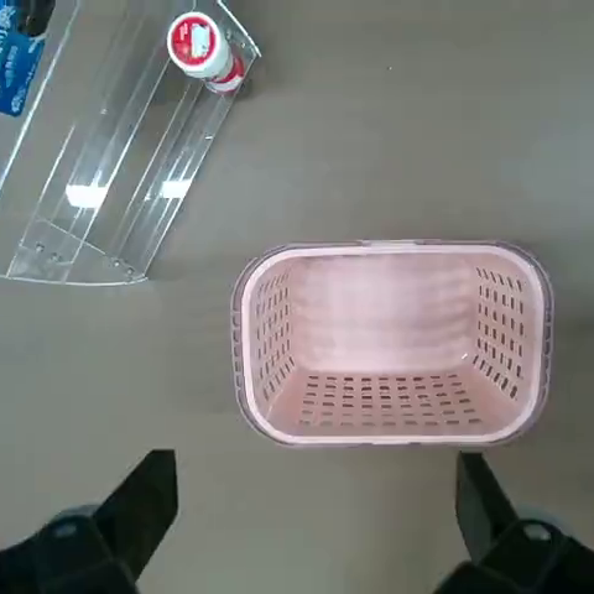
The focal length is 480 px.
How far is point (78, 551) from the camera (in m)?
0.090
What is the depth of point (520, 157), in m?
0.588
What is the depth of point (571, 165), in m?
0.588
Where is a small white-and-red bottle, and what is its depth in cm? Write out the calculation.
Pixel: (203, 51)
Edges: (186, 74), (224, 36)
Span in the image = sqrt((224 - 186)^2 + (74 - 36)^2) = 54 px
Real span ≈ 5.2 cm
Distance = focal length * real span / span in the image = 480 * 5.2 / 54 = 46.2 cm
